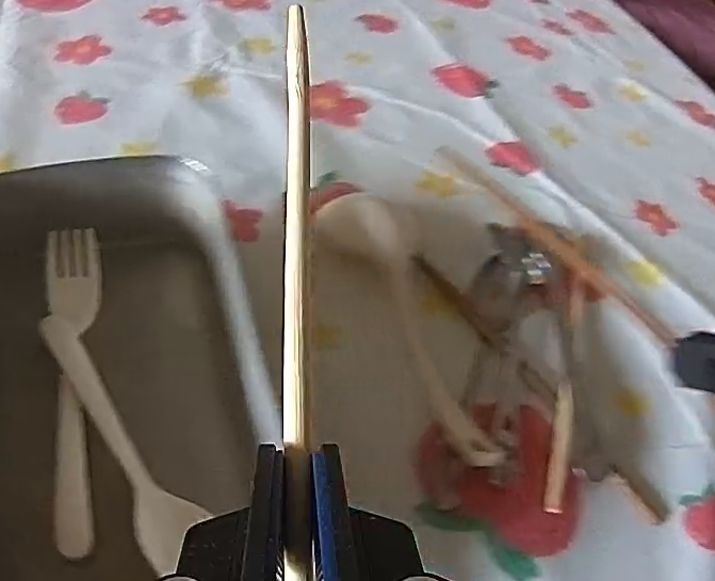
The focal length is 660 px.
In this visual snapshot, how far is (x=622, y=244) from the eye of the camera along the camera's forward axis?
0.395 meters

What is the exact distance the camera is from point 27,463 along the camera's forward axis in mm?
229

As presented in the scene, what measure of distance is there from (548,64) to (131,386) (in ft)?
1.502

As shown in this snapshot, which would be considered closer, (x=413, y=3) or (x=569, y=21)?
(x=413, y=3)

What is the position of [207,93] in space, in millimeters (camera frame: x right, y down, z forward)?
(-98, -131, 412)

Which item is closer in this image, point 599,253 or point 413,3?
point 599,253

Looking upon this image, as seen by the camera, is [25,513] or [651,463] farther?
[651,463]

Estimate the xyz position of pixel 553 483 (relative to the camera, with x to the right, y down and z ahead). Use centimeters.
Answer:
(8.5, 8.2, 26.5)

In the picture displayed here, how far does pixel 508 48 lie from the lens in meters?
0.547

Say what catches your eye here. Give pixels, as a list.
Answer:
- pale chopstick (297,236)

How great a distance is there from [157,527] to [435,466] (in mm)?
117

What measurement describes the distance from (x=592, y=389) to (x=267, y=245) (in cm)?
18.1

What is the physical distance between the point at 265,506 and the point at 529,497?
0.653ft

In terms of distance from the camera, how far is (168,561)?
21.0cm

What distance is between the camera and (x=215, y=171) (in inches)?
14.27

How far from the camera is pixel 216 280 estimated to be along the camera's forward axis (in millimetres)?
301

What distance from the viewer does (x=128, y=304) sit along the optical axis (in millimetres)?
288

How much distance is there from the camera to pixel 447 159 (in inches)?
16.23
